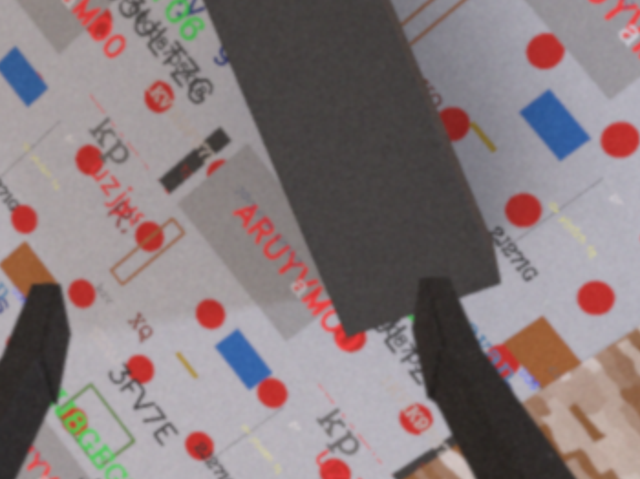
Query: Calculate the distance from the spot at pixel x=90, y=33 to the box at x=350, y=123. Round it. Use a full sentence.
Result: The distance from the spot at pixel x=90, y=33 to the box at x=350, y=123 is 18 cm.
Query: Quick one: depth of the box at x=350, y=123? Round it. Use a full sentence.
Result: Seen from the camera, the box at x=350, y=123 lies at a depth of 33 cm.
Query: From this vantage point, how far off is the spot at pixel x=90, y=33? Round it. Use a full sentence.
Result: From where the picture was taken, the spot at pixel x=90, y=33 is about 44 cm away.
